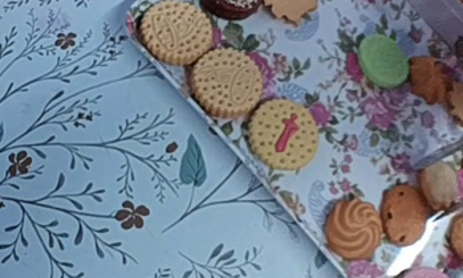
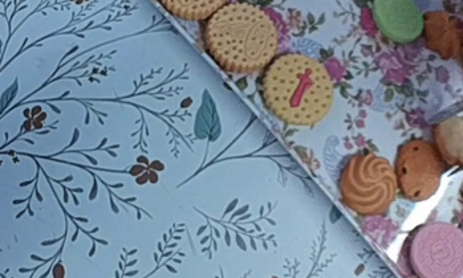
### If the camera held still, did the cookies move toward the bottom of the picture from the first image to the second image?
no

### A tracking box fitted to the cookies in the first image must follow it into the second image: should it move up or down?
up

